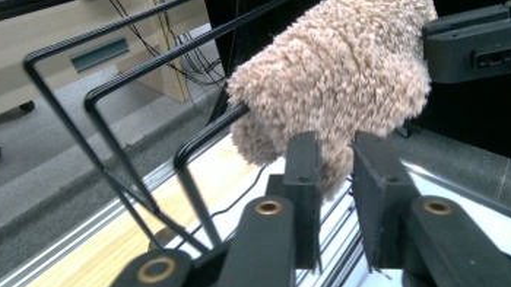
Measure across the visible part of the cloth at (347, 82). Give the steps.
Actual size ~ 6.8 cm
Edges: (292, 24), (392, 129)
Size in the image = sqrt((392 - 292)**2 + (129 - 24)**2) = 145 px
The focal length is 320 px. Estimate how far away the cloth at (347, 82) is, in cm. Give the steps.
Distance = focal length * actual size / size in the image = 320 * 6.8 / 145 = 15.0 cm
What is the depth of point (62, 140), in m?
1.41
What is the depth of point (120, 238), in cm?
38.5
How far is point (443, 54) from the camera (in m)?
0.15
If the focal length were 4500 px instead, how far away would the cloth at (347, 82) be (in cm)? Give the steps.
Distance = focal length * actual size / size in the image = 4500 * 6.8 / 145 = 211.0 cm
